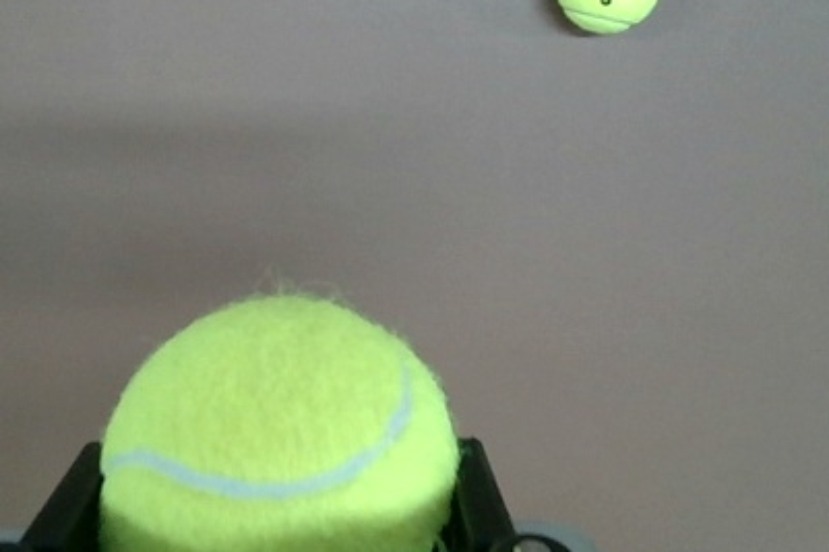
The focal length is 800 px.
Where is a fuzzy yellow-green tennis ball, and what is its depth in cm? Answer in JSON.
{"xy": [282, 447], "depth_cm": 11.9}
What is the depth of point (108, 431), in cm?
13.6
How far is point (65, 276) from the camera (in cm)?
62.0
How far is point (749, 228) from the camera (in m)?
0.612
